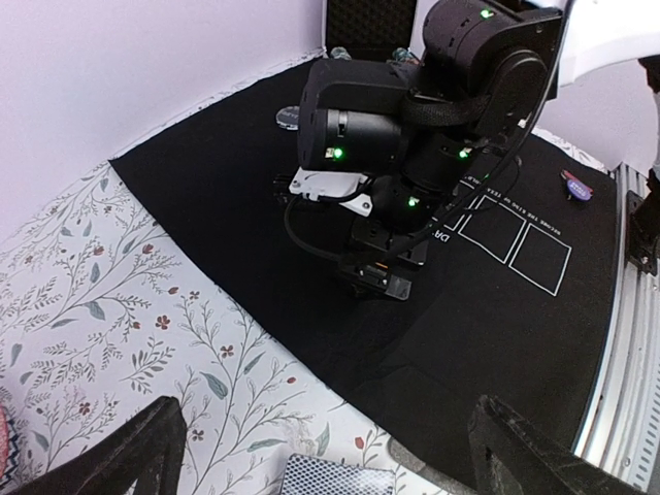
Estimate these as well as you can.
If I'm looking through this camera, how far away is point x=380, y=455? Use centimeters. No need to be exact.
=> 26 centimeters
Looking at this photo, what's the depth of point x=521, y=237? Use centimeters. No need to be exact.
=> 42 centimeters
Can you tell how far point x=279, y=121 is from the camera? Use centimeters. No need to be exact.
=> 55 centimeters
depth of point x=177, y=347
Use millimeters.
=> 318 millimeters
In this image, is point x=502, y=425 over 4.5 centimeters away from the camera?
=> yes
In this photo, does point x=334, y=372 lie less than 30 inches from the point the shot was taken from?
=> yes
